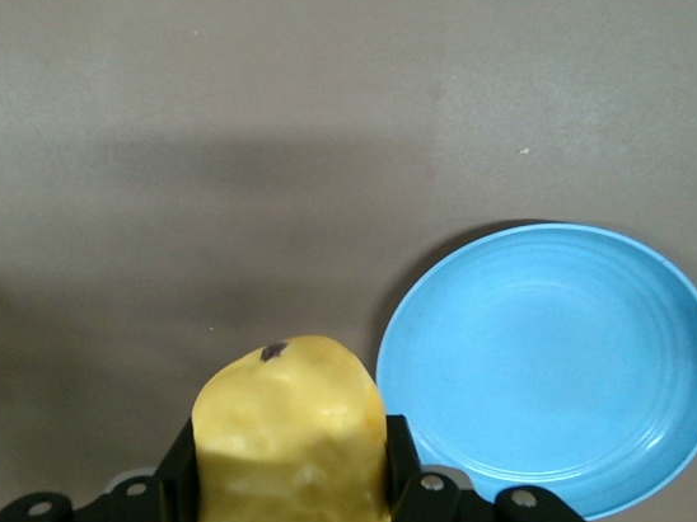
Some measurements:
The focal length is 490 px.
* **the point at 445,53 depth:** 0.283 metres
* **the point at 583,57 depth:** 0.277 metres
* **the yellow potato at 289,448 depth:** 0.123 metres
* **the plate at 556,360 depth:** 0.308 metres
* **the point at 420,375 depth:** 0.316 metres
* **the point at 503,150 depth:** 0.292 metres
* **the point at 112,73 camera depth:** 0.304 metres
